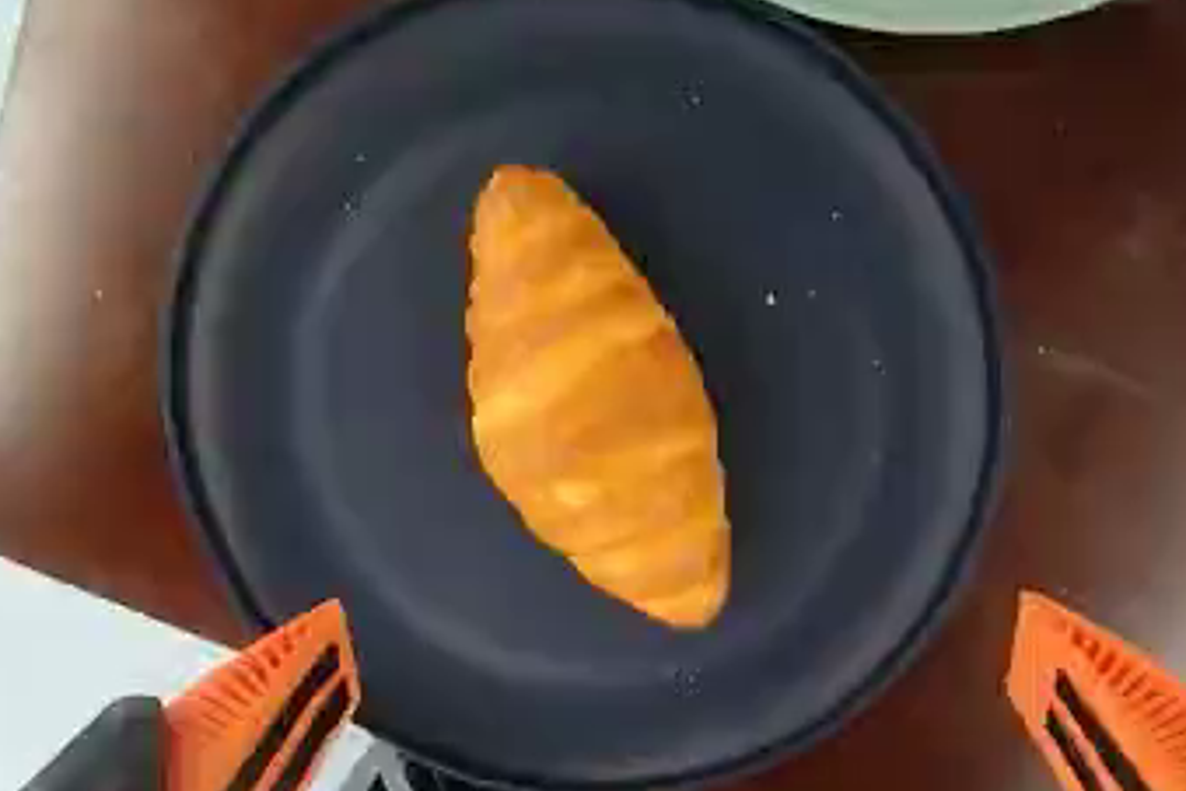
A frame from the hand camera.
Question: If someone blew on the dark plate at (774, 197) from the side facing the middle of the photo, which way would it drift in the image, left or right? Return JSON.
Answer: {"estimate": "right"}

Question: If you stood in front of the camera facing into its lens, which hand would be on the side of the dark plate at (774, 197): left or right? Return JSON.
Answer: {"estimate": "left"}

